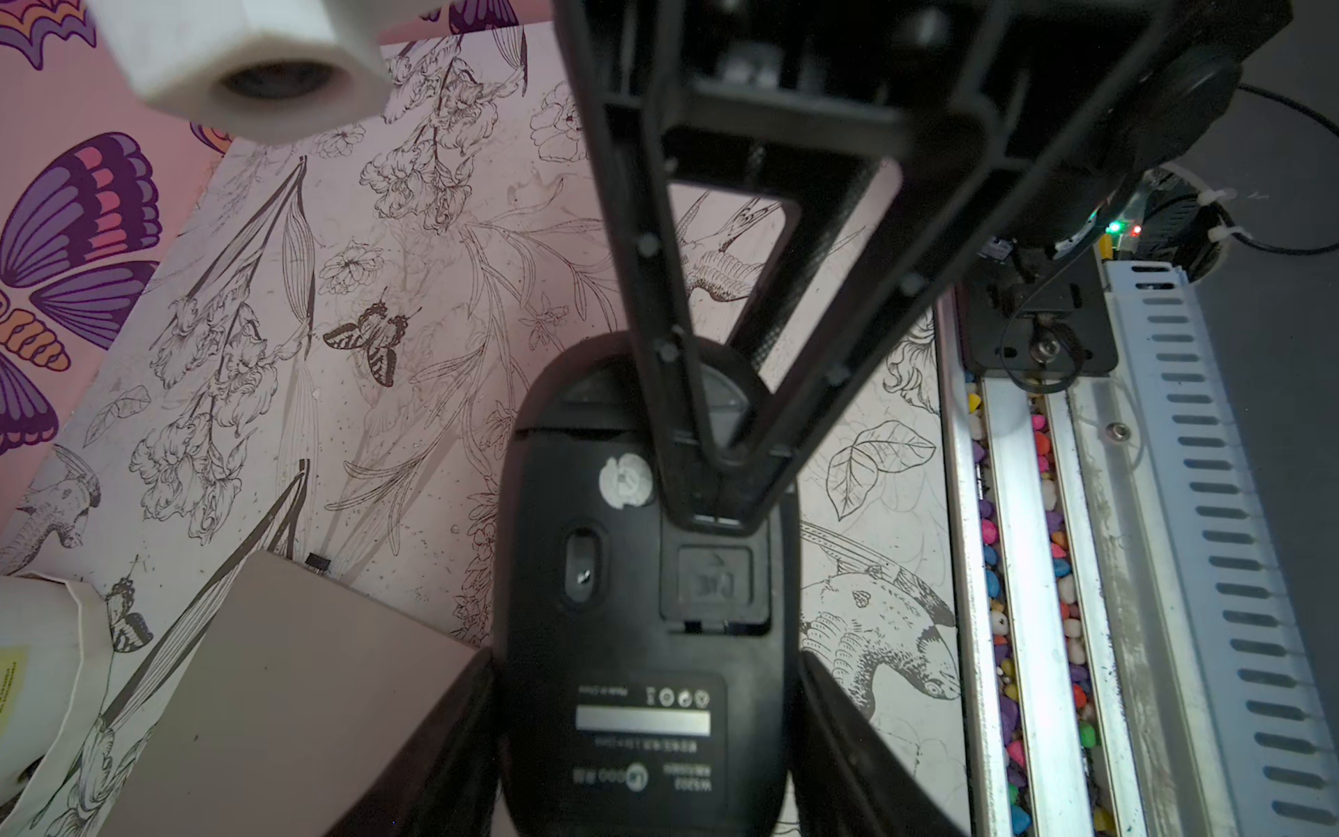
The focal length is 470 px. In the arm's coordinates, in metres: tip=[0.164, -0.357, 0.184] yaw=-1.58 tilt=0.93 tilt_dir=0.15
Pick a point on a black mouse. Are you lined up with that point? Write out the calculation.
Black mouse: at (644, 616)
Going straight down, the gripper lands at: (648, 676)
Gap right in the image ≈ 0.004 m
Gap up in the image ≈ 0.010 m
Image right, in the arm's axes = (cos(yaw), sin(yaw)) = (cos(-1.58), sin(-1.58)) = (-0.009, -1.000)
Image up, in the arm's axes = (-sin(yaw), cos(yaw)) = (1.000, -0.009)
Move = gap right × image right + gap up × image up = 0.004 × (-0.009, -1.000) + 0.010 × (1.000, -0.009) = (0.010, -0.004) m
Target = tip + move = (0.164, -0.357) + (0.010, -0.004) = (0.174, -0.361) m
Length of the move = √(0.010² + (-0.004)²) = 0.011 m
Lined up (within 0.02 m)? 0.011 < 0.02, so yes
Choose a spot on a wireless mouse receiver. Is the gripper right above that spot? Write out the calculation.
Wireless mouse receiver: at (315, 563)
Going straight down, the gripper lands at: (648, 676)
Gap right in the image ≈ -0.258 m
Gap up in the image ≈ 0.055 m
Image right, in the arm's axes = (cos(yaw), sin(yaw)) = (cos(-1.58), sin(-1.58)) = (-0.009, -1.000)
Image up, in the arm's axes = (-sin(yaw), cos(yaw)) = (1.000, -0.009)
Move = gap right × image right + gap up × image up = -0.258 × (-0.009, -1.000) + 0.055 × (1.000, -0.009) = (0.057, 0.258) m
Target = tip + move = (0.164, -0.357) + (0.057, 0.258) = (0.221, -0.099) m
Length of the move = √(0.057² + 0.258²) = 0.264 m
Lined up (within 0.02 m)? 0.264 ≥ 0.02, so no
